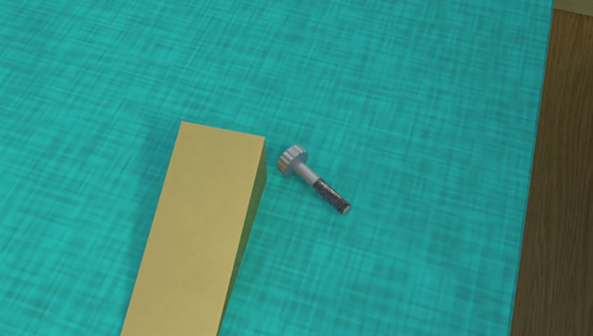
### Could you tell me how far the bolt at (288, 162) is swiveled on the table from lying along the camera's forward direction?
43°

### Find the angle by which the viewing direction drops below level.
55°

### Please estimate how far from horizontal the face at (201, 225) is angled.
19°

